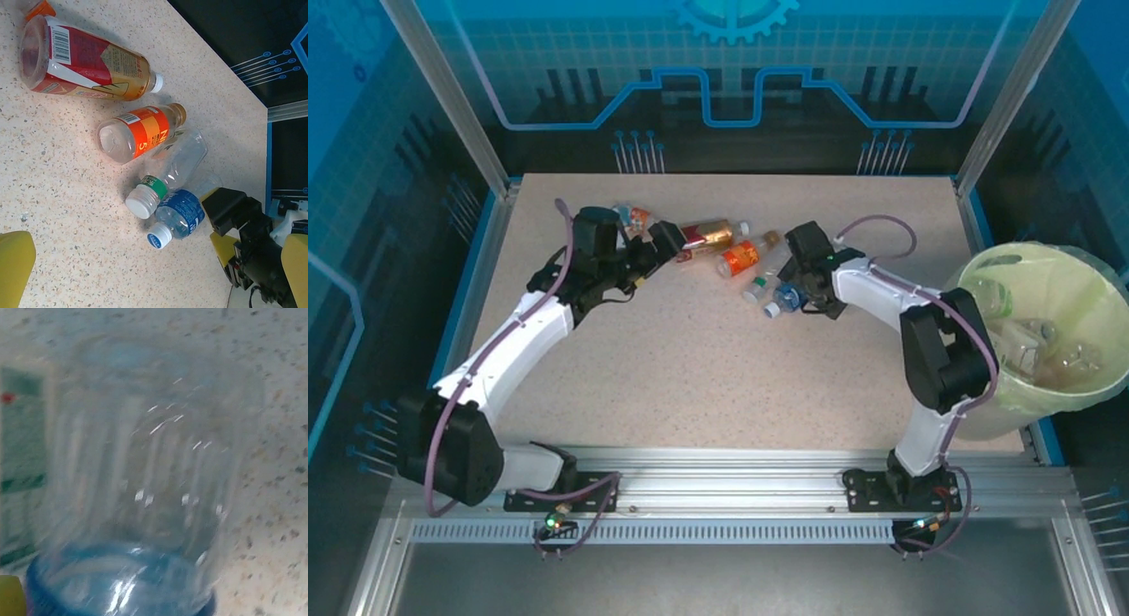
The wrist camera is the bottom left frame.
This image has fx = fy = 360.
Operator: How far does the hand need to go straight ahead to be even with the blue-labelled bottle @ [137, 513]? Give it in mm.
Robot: 60 mm.
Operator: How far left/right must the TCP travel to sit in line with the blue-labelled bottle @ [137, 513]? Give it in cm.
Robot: 2.4 cm to the left.
